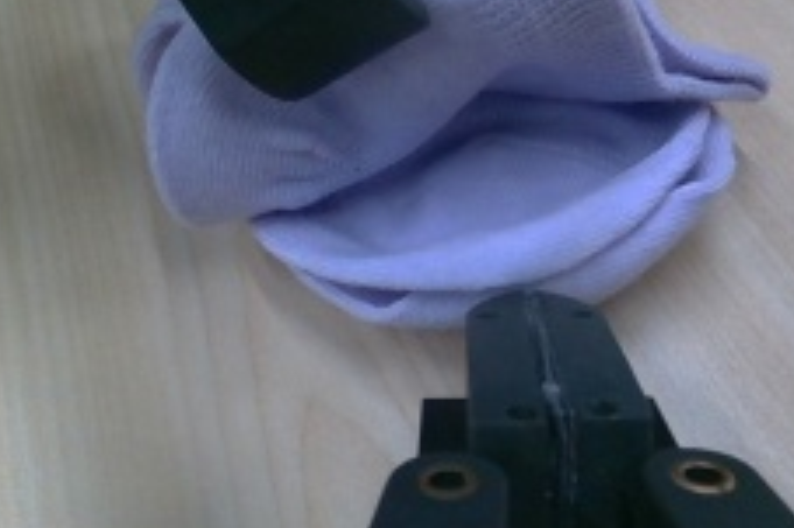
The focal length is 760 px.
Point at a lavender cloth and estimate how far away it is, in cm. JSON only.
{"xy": [505, 162], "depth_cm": 12.6}
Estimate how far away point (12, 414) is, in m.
0.121
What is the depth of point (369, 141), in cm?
11.7
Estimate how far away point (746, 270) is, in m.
0.124
